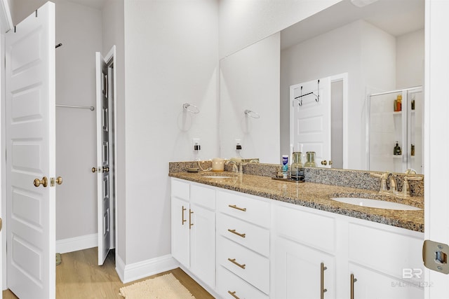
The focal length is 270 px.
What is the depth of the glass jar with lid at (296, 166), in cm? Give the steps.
Edge pixels: (296, 151), (297, 180)
Physical size ≈ 21.0 cm
Size in pixels = √((297 - 296)² + (180 - 151)²) = 29 px
Depth = focal length × physical size / size in pixels = 270 × 21.0 / 29 = 195.5 cm
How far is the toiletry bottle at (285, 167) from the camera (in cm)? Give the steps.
Edge pixels: (285, 155), (285, 178)
Physical size ≈ 18.3 cm
Size in pixels = 178 - 155 = 23 px
Depth = focal length × physical size / size in pixels = 270 × 18.3 / 23 = 214.8 cm
